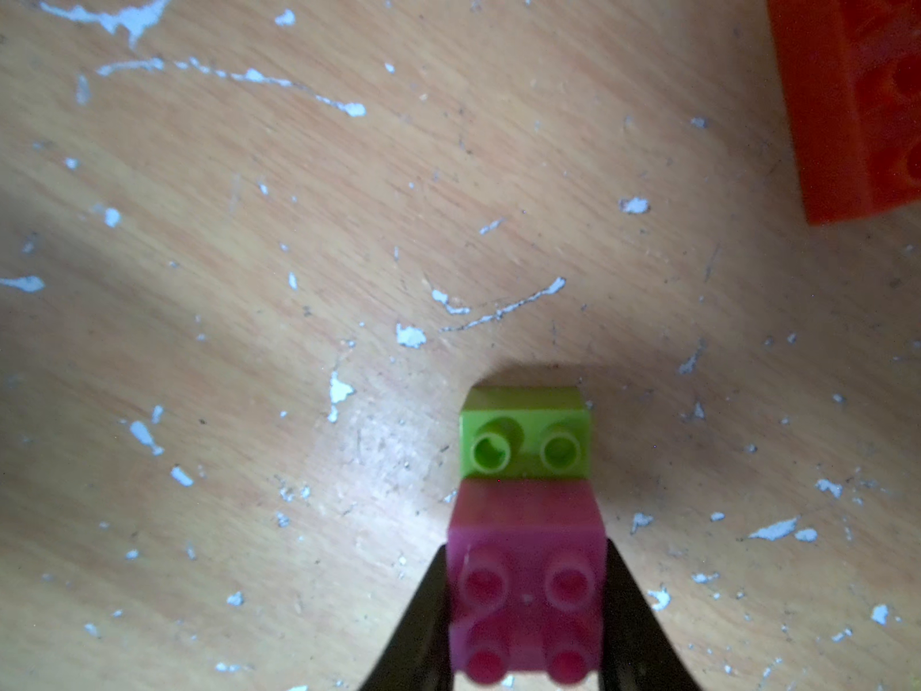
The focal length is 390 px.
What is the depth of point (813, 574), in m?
0.121
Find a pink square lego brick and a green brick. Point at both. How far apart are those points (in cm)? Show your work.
Pink square lego brick: at (526, 592), depth: about 7.6 cm
Green brick: at (524, 444), depth: about 9.2 cm
Gap across the image: about 2.3 cm
Depth gap = 9.2 - 7.6 = 1.6 cm
Total distance = sqrt(gap across the image^2 + depth gap^2) = sqrt(2.3^2 + 1.6^2) = 2.8 cm
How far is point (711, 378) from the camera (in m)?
0.112
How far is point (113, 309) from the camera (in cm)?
10.7
